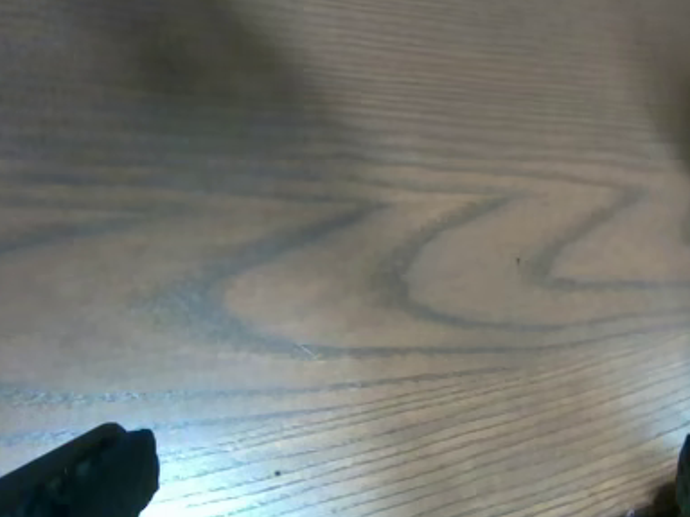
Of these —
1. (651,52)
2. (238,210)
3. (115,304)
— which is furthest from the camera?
(651,52)

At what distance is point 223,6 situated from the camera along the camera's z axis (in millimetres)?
279

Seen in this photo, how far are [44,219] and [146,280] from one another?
44 millimetres

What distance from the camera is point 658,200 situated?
372mm

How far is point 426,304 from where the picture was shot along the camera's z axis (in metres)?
0.301

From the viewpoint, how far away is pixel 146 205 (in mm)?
259

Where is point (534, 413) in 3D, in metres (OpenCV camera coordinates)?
(0.107, 0.088, 0.319)

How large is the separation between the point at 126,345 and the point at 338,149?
0.428 ft

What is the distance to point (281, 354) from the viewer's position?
27.3cm

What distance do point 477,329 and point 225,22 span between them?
0.197 m

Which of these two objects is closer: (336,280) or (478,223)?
(336,280)

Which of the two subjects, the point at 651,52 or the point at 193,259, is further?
the point at 651,52

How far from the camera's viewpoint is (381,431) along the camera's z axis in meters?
0.287

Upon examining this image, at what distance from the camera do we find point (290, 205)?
281 millimetres

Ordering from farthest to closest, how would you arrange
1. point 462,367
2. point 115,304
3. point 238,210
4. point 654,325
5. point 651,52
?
point 651,52
point 654,325
point 462,367
point 238,210
point 115,304

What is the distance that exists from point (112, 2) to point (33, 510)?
9.58 inches

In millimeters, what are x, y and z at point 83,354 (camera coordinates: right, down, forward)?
(-102, 38, 246)

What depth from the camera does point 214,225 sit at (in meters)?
0.268

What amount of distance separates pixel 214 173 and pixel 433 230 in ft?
0.373

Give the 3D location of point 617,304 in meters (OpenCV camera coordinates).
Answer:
(0.172, 0.029, 0.349)

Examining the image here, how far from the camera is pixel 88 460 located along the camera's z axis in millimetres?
83

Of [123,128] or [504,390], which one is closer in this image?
[123,128]

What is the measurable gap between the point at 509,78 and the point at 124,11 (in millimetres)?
204
